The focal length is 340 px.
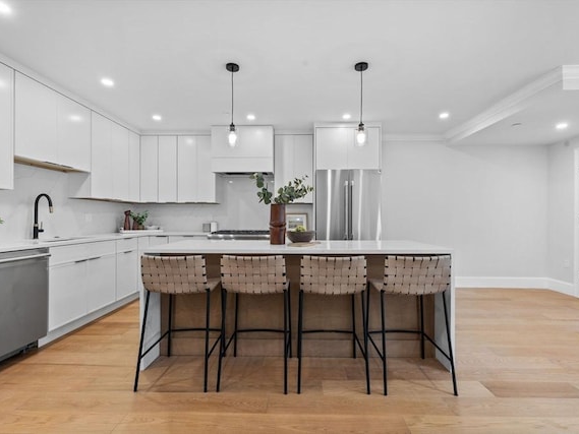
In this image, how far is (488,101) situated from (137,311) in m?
4.94

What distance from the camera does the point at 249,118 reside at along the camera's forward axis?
4631mm

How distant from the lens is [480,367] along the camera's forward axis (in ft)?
8.58

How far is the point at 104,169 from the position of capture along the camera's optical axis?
4.32 metres

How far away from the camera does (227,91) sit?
3669 millimetres

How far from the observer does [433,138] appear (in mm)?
5485

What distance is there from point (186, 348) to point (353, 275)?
1579 millimetres

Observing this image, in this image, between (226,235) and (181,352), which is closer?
(181,352)

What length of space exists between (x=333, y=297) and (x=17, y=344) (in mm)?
2565

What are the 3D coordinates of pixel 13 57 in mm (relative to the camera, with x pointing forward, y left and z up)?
(2864, 2348, 1361)

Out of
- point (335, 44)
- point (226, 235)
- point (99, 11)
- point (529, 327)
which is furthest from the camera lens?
point (226, 235)

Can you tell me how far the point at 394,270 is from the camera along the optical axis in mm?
2325

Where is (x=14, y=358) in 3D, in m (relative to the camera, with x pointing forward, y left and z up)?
(2.81, 2.29, -1.18)

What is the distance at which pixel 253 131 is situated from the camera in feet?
16.3

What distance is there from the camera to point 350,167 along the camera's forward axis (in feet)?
16.1

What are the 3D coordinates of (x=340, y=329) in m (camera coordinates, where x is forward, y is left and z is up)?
(2.78, -0.42, -0.94)

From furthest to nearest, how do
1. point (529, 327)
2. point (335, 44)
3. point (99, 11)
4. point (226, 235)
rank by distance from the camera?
point (226, 235) > point (529, 327) > point (335, 44) > point (99, 11)

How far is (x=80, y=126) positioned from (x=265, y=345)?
10.5 feet

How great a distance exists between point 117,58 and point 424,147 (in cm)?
456

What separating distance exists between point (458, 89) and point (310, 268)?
105 inches

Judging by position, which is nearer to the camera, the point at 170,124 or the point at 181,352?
the point at 181,352

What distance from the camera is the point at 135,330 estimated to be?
3.49 metres

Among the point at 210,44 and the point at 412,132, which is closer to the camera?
the point at 210,44
